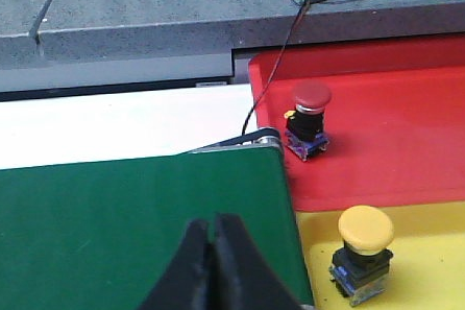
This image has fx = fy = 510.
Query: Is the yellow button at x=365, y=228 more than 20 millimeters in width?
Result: yes
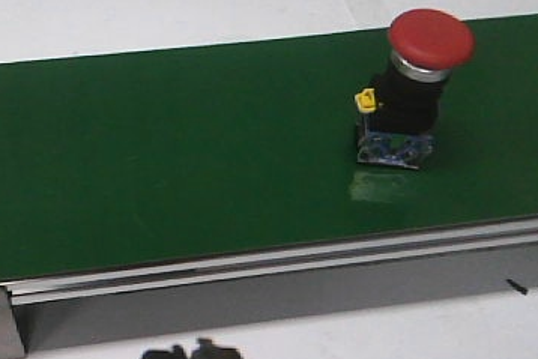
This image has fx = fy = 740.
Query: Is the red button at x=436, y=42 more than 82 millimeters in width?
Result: no
